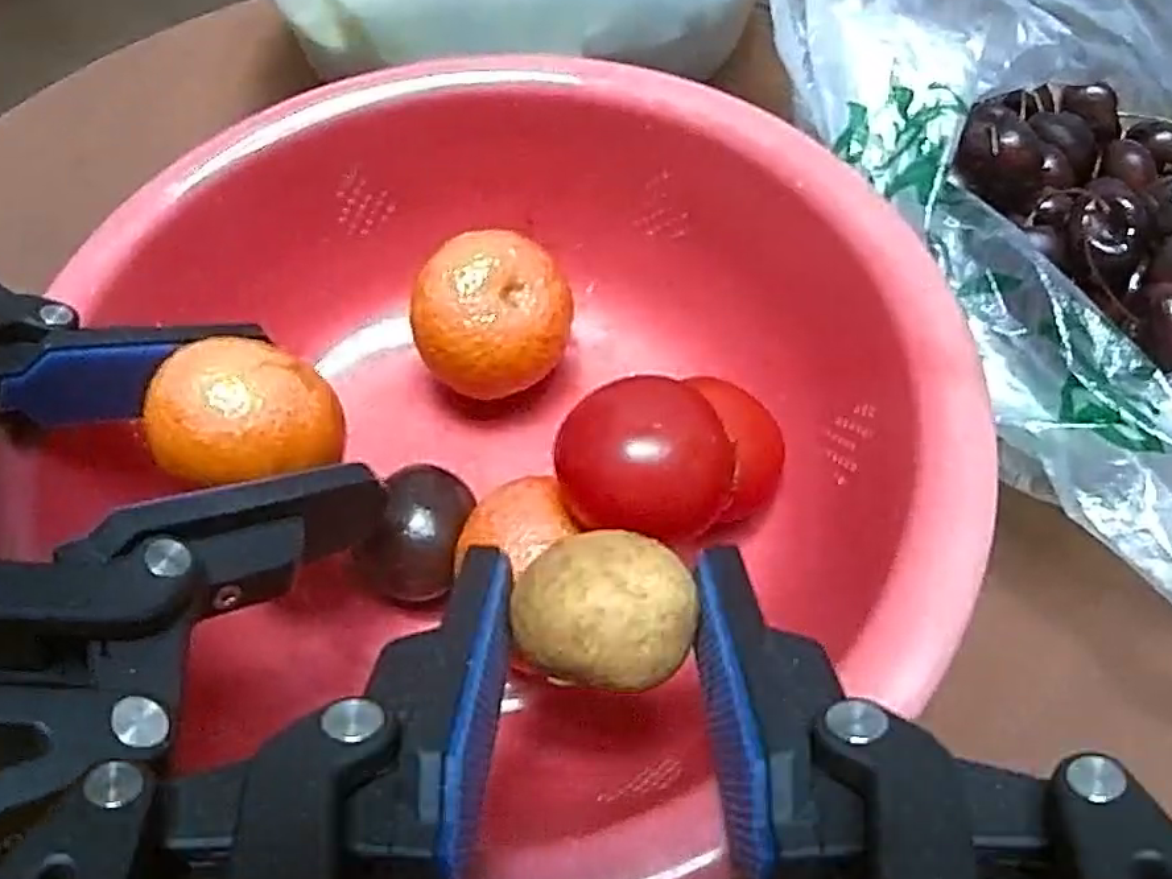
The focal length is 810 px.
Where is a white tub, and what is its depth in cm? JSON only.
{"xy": [664, 0], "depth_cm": 22.0}
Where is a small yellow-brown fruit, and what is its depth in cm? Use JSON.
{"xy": [606, 614], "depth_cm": 10.7}
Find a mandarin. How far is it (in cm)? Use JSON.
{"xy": [225, 405], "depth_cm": 12.8}
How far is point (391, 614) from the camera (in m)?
0.167
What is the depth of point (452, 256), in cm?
18.6
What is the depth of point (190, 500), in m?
0.109
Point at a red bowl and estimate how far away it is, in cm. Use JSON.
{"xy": [709, 239], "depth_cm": 19.4}
